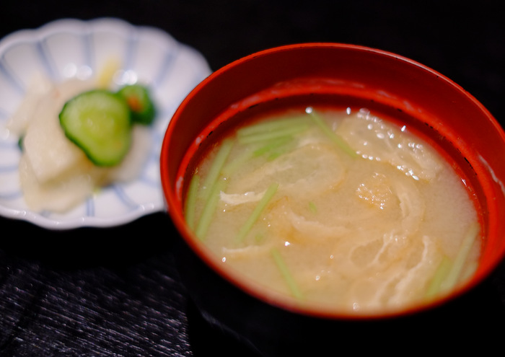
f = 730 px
Am I right that the cloudy soup broth @ [334, 210] is closer to the camera than the pickled cucumber slice @ [99, 125], or not?

yes

Who is nearer to the camera, the spot at [482, 78] or the spot at [317, 75]? Use a full sentence.

Between the spot at [482, 78] and the spot at [317, 75], the lens is nearest to the spot at [317, 75].

What is the distance between the camera and the spot at [369, 13] (cm)? Use a full sentence.

The distance from the camera to the spot at [369, 13] is 31.9 centimetres.

Is the spot at [203, 181] in excess of 11 centimetres from the lens?

yes

Compute the norm of the vector from the spot at [482, 78] to the pickled cucumber slice @ [99, 125]. (in cm) Use a full sentence.

The spot at [482, 78] and the pickled cucumber slice @ [99, 125] are 15.4 centimetres apart.

